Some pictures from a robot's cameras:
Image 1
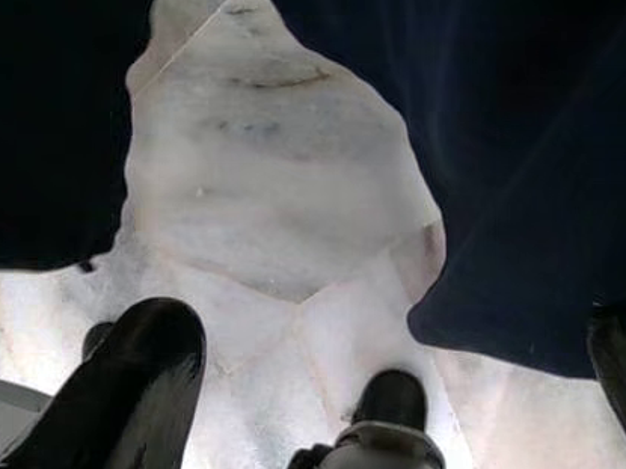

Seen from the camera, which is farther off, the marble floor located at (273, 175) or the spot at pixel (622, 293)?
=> The marble floor located at (273, 175) is further away.
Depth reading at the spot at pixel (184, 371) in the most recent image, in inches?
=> Its depth is about 3.5 in.
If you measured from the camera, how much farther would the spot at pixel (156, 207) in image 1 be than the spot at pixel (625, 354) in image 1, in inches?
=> Roughly 22.5 in farther from the camera.
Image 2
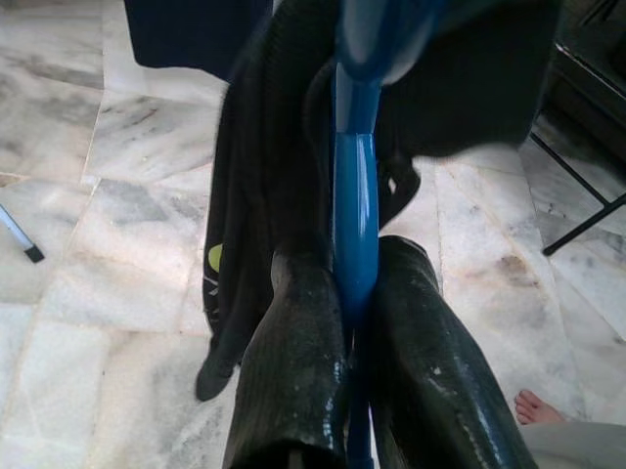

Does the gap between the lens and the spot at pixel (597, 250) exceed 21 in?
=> yep
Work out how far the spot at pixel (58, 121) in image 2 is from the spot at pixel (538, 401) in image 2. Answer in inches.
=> They're about 52.2 in apart.
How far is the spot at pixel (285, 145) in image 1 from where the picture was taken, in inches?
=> Around 25.2 in.
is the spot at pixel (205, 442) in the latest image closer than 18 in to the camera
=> nope
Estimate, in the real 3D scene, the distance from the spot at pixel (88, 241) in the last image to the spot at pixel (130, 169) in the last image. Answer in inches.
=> Just about 8.5 in.
